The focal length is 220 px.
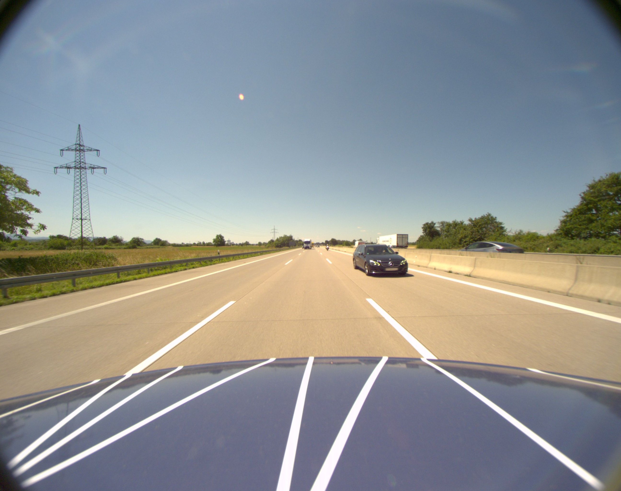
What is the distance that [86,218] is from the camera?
60.2m

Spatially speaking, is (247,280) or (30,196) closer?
(247,280)

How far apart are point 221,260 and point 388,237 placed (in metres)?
42.5

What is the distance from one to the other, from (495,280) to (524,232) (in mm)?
41663

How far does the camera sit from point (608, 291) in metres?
5.00

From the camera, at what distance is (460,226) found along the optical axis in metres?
56.9

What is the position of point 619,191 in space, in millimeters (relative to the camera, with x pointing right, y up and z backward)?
(37011, 6733, -26251)

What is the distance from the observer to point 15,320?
5.46 m

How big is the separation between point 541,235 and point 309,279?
138 ft

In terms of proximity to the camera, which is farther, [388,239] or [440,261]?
[388,239]

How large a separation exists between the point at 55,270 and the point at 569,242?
52192mm

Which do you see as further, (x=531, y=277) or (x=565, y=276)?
(x=531, y=277)

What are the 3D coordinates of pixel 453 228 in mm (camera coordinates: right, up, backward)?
(32698, 4366, -50158)

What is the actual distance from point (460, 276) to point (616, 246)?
29506 mm

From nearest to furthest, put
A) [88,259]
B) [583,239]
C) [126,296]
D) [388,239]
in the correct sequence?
[126,296] < [88,259] < [583,239] < [388,239]

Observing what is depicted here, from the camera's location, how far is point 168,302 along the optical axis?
6835 mm

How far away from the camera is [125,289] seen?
9363 millimetres

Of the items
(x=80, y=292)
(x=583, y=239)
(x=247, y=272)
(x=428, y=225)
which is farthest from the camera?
(x=428, y=225)

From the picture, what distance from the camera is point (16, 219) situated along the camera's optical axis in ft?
45.8

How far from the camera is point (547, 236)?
33.2 meters

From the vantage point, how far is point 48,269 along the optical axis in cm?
1396

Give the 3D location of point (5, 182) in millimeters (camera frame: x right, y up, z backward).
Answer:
(-21234, 4513, -15103)

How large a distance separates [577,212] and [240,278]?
1754 inches
